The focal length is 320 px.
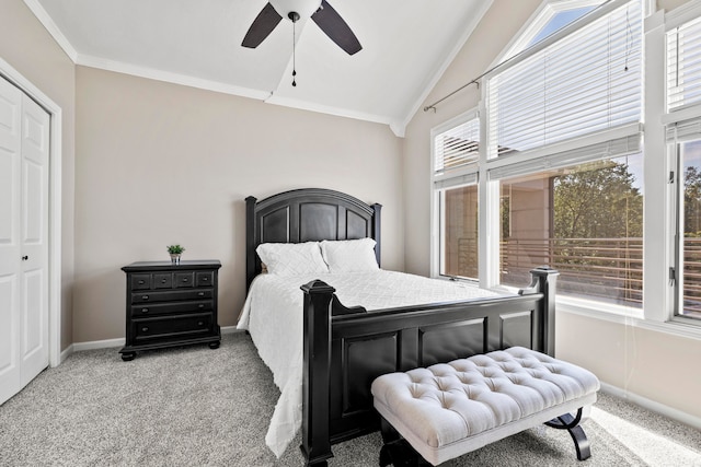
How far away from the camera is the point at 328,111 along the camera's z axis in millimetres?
4309

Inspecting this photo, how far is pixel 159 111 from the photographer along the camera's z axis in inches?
137

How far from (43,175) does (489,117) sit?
4.10m

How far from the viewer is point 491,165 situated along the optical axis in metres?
3.31

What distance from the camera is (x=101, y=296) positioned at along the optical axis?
326cm

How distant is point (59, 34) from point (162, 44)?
2.62ft

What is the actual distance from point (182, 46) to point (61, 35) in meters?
0.97

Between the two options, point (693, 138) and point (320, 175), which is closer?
point (693, 138)

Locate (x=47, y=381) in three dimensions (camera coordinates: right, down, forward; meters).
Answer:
(-2.35, 1.15, 2.51)

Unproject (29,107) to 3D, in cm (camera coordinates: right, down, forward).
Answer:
(-245, -96, 247)

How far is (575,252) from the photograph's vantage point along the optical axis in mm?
2688

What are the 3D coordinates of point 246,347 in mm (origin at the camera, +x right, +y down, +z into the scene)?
(-1057, 1163, 3301)

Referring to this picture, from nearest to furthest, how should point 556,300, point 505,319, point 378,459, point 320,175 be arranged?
point 378,459 < point 505,319 < point 556,300 < point 320,175

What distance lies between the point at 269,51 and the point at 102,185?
2.19 metres

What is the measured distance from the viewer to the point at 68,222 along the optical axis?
3.04 meters

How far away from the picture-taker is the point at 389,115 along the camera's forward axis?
4621mm

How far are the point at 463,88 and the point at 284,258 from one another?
9.01 ft

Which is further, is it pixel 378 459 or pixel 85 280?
pixel 85 280

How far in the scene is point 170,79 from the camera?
3523 millimetres

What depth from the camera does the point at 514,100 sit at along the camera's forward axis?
123 inches

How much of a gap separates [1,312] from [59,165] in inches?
51.8

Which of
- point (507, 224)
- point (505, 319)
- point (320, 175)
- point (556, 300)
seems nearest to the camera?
point (505, 319)

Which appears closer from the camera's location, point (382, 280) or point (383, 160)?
point (382, 280)
